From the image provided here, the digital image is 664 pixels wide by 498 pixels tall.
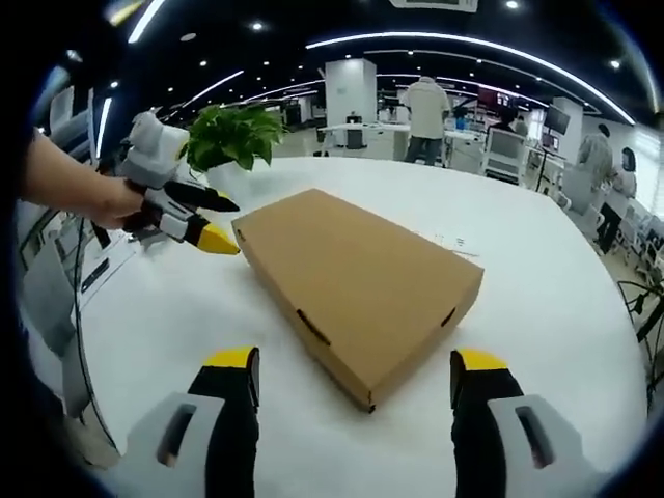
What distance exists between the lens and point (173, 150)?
6.61 inches

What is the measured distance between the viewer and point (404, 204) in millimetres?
515

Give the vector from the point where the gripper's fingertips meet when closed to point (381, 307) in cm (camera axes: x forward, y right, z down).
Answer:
(2.8, 1.2, -1.6)

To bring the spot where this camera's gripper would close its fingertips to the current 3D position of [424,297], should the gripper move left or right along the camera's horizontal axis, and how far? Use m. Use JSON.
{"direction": "right", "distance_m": 0.047}

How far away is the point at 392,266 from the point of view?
19.3 centimetres

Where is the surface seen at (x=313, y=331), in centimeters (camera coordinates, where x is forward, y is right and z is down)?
(14.3, -2.4, 5.4)

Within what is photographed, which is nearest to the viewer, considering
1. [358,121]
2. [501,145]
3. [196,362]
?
[196,362]

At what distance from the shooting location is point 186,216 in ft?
0.58

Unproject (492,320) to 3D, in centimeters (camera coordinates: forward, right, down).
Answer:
(23.4, 18.9, 8.8)

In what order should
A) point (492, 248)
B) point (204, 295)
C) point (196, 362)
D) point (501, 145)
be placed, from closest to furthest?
point (196, 362), point (204, 295), point (492, 248), point (501, 145)

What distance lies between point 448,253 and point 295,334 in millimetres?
193

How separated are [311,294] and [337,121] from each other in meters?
5.82

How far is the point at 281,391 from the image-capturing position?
0.18 meters

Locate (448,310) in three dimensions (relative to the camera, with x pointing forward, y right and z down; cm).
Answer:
(14.7, 7.4, 4.3)

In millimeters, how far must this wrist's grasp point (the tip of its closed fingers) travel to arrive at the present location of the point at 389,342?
15

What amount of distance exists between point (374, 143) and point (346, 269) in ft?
10.16

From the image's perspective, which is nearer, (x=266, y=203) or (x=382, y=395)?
(x=382, y=395)

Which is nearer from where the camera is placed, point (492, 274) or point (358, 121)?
point (492, 274)

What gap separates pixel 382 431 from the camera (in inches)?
5.83

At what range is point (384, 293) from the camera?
0.17 m

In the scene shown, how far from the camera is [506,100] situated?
1837mm

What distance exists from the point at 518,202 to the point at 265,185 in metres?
0.88

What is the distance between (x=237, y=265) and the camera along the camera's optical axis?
35.3 centimetres

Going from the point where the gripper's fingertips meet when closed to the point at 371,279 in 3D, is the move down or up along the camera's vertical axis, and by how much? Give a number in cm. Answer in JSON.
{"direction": "up", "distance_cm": 3.4}

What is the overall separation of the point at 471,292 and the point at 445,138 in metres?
3.04

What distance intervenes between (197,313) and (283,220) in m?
0.20

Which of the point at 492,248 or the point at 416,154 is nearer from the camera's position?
the point at 492,248
